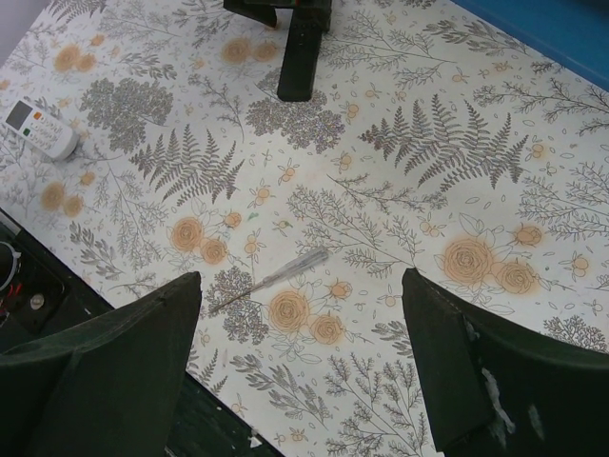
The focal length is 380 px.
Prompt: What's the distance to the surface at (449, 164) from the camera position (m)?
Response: 0.358 metres

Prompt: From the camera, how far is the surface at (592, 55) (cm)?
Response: 33.8 centimetres

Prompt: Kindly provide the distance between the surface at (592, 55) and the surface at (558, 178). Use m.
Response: 0.120 metres

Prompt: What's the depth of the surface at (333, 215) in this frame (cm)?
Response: 37.6 centimetres

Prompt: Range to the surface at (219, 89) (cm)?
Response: 45.5 centimetres

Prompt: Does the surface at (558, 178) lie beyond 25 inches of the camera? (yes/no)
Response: No

